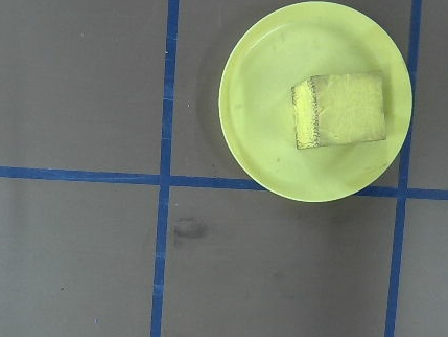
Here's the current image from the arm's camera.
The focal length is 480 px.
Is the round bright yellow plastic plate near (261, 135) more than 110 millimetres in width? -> yes
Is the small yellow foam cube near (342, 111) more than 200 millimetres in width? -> no
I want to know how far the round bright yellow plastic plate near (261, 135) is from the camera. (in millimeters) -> It's roughly 465 millimetres from the lens.
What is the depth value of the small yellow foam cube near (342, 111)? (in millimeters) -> The depth is 409 millimetres.
